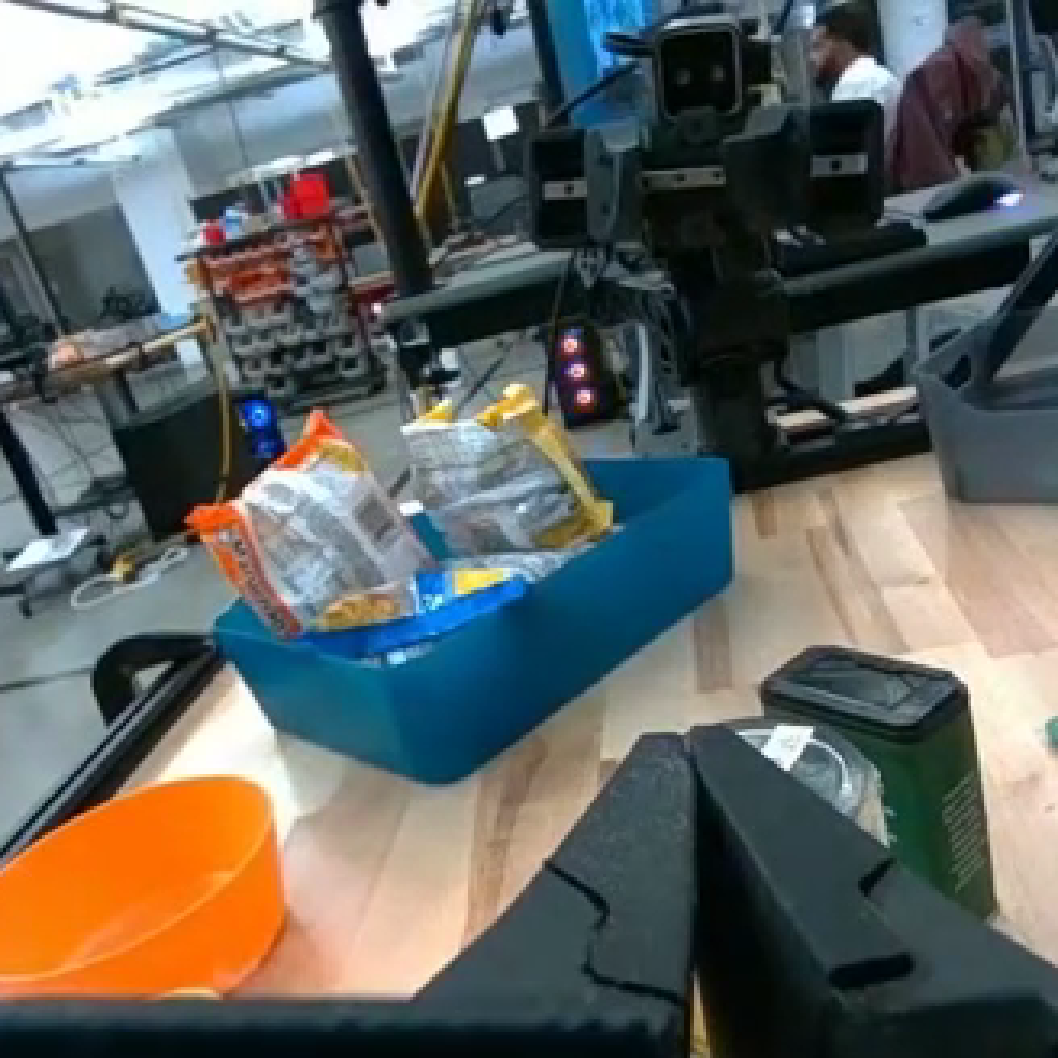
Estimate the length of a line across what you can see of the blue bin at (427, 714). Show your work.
Physical size: about 26.9 cm
Edges: (271, 721), (730, 538)
Apparent size = sqrt((730 - 271)^2 + (721 - 538)^2) = 494 px
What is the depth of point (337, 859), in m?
0.446
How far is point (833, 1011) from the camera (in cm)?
5.8
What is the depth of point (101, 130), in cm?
452.6
